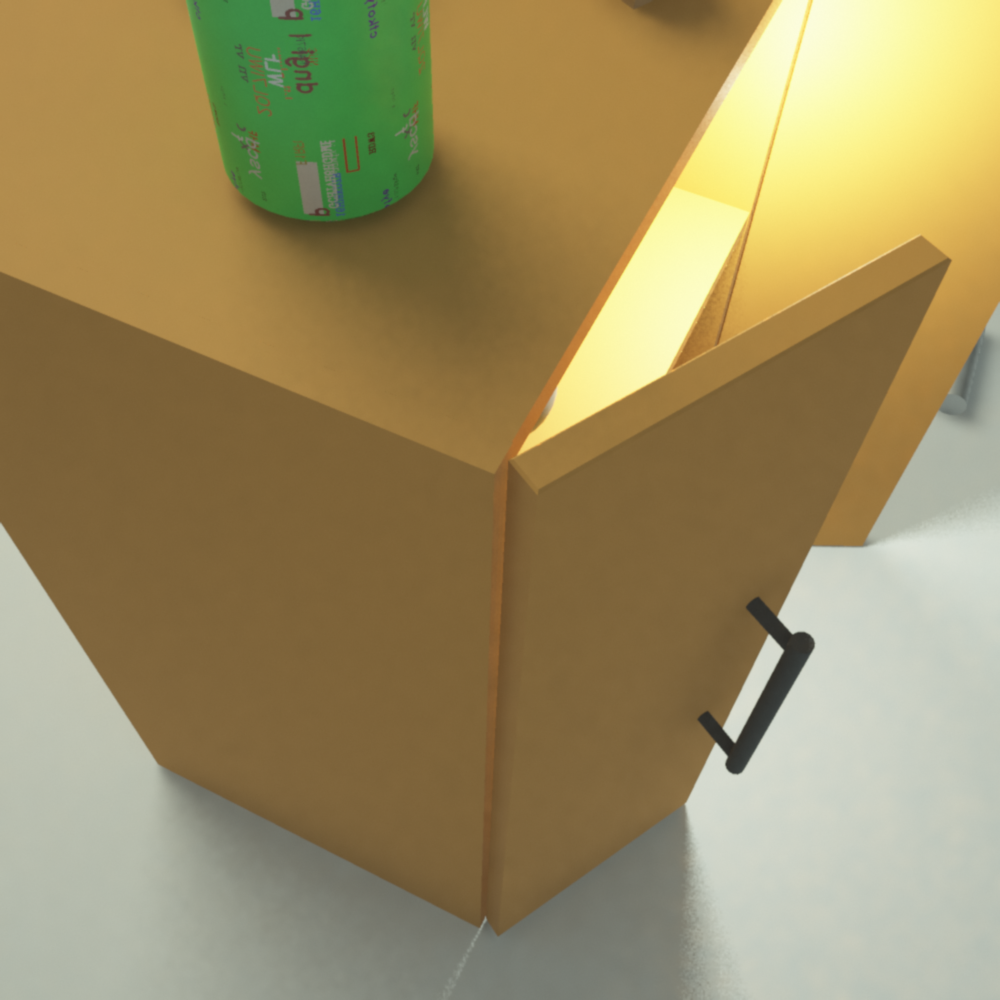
- Quick one: depth of the surface at (209, 724)?
- 660 millimetres
- Quick one: depth of the surface at (213, 14)?
- 303 millimetres
- Quick one: depth of the surface at (755, 707)?
- 558 millimetres
- Quick one: depth of the surface at (223, 52)?
- 312 millimetres
- Quick one: depth of the surface at (146, 652)?
- 602 millimetres
